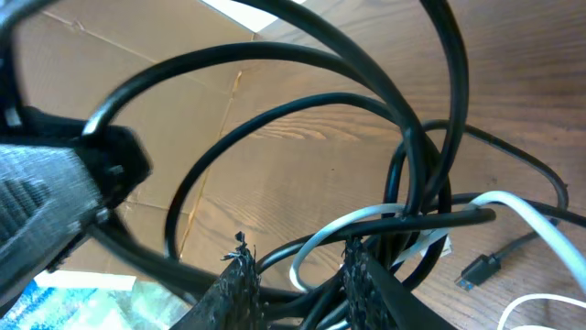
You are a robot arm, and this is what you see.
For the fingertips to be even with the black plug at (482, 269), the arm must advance 11.7 centimeters.
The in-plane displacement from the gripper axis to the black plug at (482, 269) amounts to 16.0 centimeters to the right and 11.1 centimeters down.
